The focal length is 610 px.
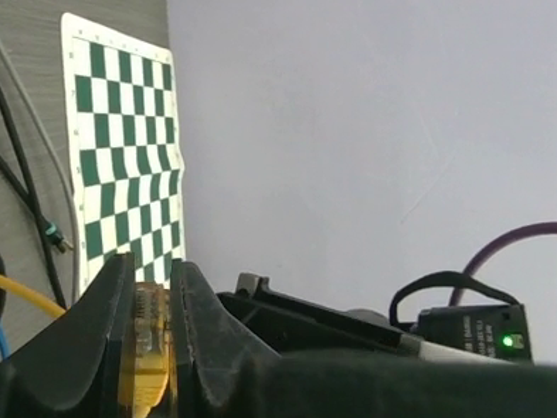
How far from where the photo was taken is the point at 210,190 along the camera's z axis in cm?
93.6

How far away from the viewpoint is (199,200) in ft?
3.086

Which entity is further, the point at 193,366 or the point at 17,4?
the point at 17,4

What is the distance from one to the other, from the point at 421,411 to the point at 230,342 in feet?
0.192

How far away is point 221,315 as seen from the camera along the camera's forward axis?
0.335 feet

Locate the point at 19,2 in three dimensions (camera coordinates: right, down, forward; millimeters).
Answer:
(-216, -174, 477)

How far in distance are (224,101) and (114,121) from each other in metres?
0.270

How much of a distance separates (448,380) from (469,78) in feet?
2.886

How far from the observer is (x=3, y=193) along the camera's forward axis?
1.481 feet

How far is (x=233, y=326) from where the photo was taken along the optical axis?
0.321ft

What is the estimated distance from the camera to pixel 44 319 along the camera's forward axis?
512 millimetres

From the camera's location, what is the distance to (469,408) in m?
0.035

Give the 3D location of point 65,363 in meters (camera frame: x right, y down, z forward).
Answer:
(-0.028, 0.020, 0.077)

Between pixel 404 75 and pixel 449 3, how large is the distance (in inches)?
4.17

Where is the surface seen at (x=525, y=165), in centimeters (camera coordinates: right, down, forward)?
(31.7, -5.9, 87.9)

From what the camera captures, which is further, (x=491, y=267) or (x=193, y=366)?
(x=491, y=267)

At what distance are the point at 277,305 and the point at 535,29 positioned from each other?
687 millimetres

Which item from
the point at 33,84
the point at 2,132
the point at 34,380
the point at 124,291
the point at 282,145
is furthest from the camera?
the point at 282,145

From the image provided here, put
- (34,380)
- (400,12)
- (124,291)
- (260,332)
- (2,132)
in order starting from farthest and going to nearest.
1. (400,12)
2. (2,132)
3. (260,332)
4. (124,291)
5. (34,380)

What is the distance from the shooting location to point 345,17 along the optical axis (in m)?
0.864

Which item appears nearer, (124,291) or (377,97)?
(124,291)

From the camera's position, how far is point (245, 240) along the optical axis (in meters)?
0.946

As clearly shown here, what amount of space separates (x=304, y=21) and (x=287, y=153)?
18.7cm
